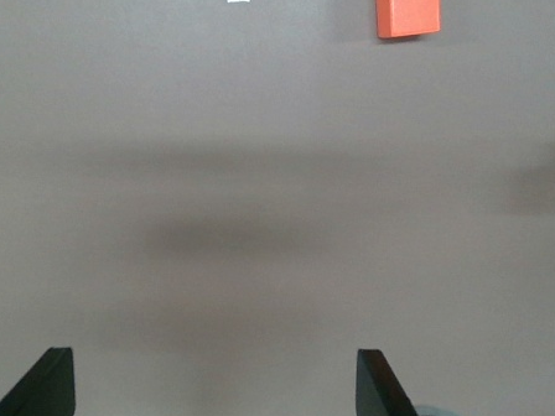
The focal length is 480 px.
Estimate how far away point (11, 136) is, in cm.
53.9
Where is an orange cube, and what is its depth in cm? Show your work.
Location: (409, 6)
Edges: (376, 12), (439, 5)
Apparent size = √((439 - 376)² + (12 - 5)²) = 63 px
True size ≈ 6.1 cm
Depth = focal length × true size / apparent size = 480 × 6.1 / 63 = 46.5 cm
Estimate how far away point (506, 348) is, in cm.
62.7
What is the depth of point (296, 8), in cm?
51.1
